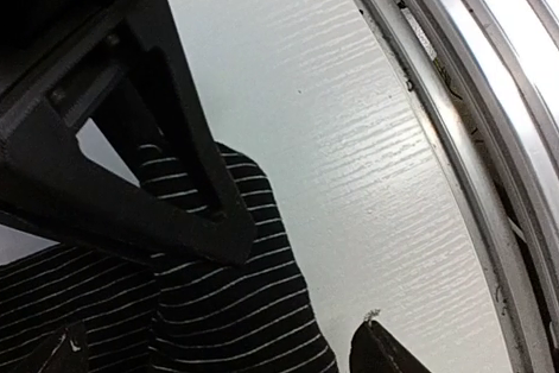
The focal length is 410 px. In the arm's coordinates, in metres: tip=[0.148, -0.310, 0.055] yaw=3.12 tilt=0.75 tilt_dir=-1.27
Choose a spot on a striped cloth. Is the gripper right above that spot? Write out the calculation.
Striped cloth: pixel (203, 346)
Where the gripper would land: (231, 338)
Error right in the picture ≈ -0.008 m
Error up in the picture ≈ -0.003 m
Picture right, in the arm's axes = (cos(yaw), sin(yaw)) = (cos(3.12), sin(3.12)) = (-1.000, 0.022)
Picture up, in the arm's axes = (-sin(yaw), cos(yaw)) = (-0.022, -1.000)
Move = error right × picture right + error up × picture up = -0.008 × (-1.000, 0.022) + (-0.003) × (-0.022, -1.000) = (0.008, 0.003) m
New position = tip + move = (0.148, -0.310) + (0.008, 0.003) = (0.156, -0.307) m
Length of the move = √(0.008² + 0.003²) = 0.009 m
Lined up (within 0.02 m)? 0.009 < 0.02, so yes
